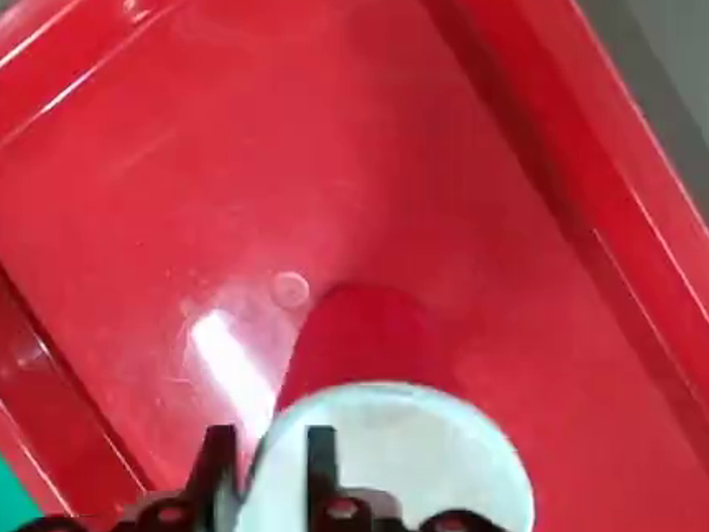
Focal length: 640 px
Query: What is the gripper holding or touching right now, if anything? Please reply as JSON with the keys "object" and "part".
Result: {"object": "cup", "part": "rim"}
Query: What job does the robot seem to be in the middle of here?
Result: Moving a cup into or out of a tray
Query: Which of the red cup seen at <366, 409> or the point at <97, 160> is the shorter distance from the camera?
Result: red cup seen at <366, 409>
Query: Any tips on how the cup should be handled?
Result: Pinch the rim gently, don't crush it
